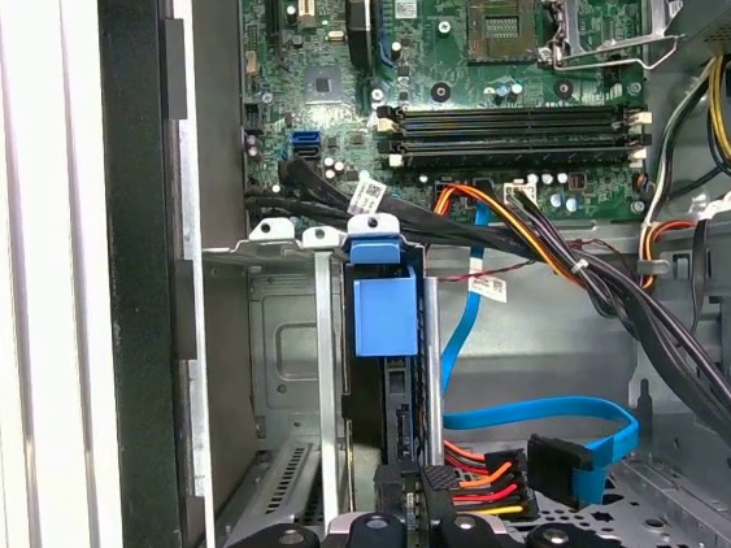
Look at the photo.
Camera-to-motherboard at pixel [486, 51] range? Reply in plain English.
Depth: 32 cm.
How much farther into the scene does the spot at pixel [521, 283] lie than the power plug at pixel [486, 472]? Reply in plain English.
By about 15 cm.
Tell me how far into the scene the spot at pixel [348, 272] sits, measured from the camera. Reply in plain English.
I'd estimate 18 cm.
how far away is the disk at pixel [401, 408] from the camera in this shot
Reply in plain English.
Looks like 18 cm.
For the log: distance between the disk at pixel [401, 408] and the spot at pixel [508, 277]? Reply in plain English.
About 18 cm apart.
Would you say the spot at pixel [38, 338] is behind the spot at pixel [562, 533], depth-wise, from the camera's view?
yes
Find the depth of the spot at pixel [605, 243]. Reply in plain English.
Maybe 32 cm.
